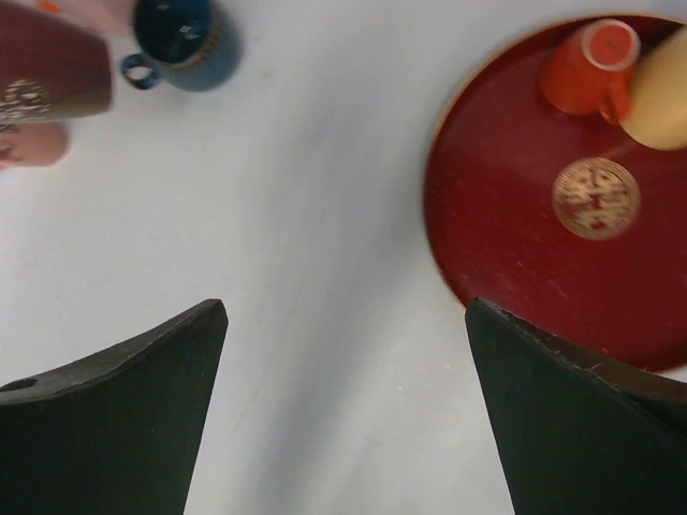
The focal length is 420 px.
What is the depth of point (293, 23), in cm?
39.8
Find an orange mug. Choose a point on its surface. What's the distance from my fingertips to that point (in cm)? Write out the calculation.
Where the fingertips would meet: at (344, 307), depth ~ 14.9 cm
Orange mug: at (585, 74), depth ~ 32.1 cm
Ahead = object depth - fingertip depth = 32.1 - 14.9 = 17.2 cm
Right of the fingertips ~ 18.5 cm
Down from the fingertips ~ -16.1 cm
Total distance = sqrt(ahead**2 + right**2 + down**2) = sqrt(17.2**2 + 18.5**2 + (-16.1)**2) = 30.0 cm
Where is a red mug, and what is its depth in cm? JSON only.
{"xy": [56, 75], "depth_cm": 22.0}
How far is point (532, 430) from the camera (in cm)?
9.7
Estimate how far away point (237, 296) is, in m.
0.401
